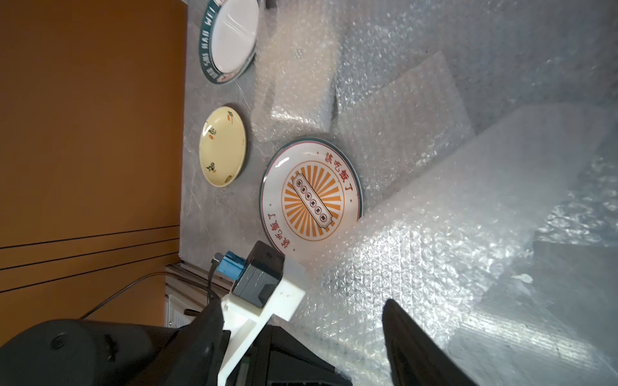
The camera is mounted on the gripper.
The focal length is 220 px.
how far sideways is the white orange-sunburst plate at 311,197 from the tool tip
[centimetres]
1.1 centimetres to the right
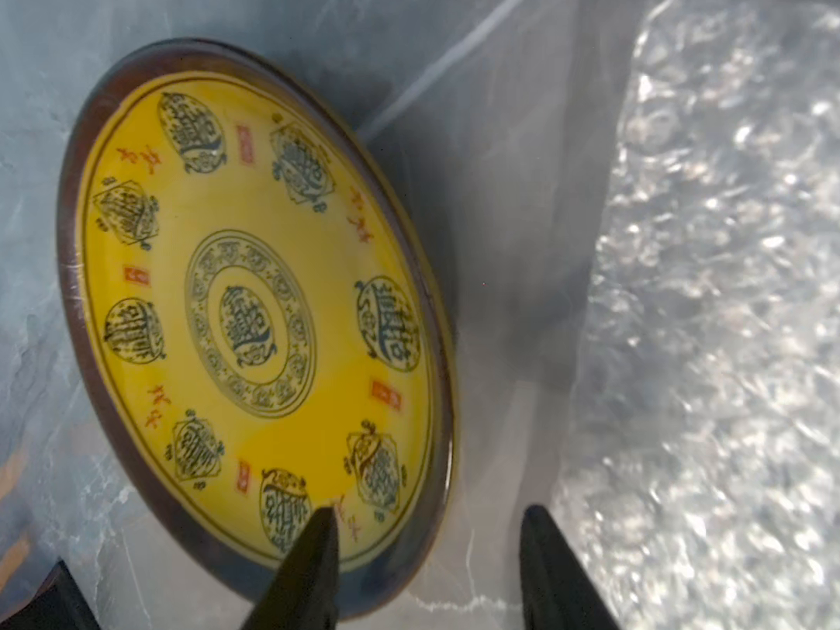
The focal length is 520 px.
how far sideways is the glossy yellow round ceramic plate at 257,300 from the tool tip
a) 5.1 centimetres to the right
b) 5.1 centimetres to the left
b) 5.1 centimetres to the left
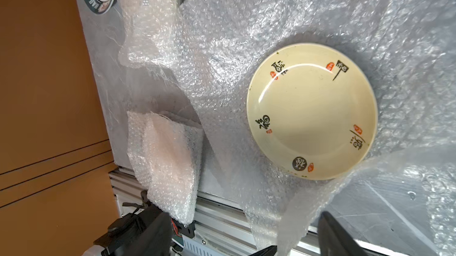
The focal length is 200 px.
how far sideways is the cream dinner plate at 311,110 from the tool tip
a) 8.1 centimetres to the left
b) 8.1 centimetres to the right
b) 8.1 centimetres to the right
